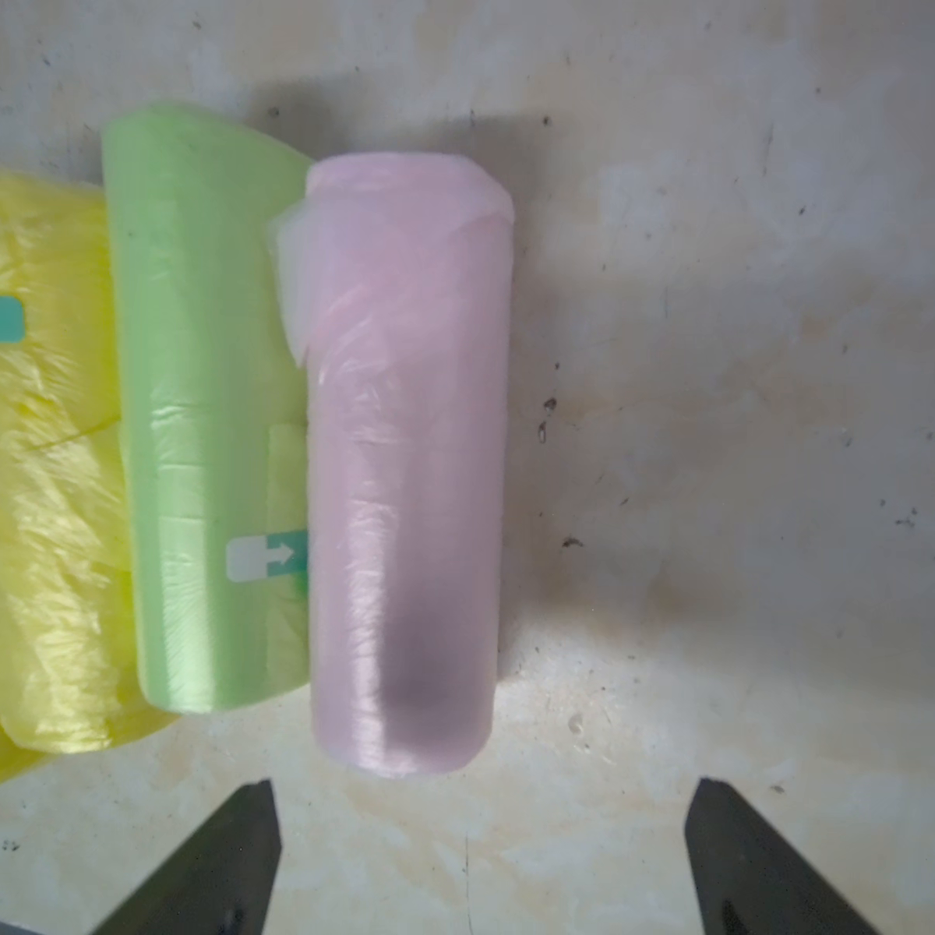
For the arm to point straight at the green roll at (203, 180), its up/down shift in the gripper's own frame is 9.4 centimetres up.
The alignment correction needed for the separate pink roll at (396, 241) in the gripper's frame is 2.0 centimetres left and 8.3 centimetres up.
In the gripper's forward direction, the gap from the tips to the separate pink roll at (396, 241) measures 5.7 centimetres.
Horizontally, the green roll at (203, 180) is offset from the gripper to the left.
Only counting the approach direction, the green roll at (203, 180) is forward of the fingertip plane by 6.3 centimetres.
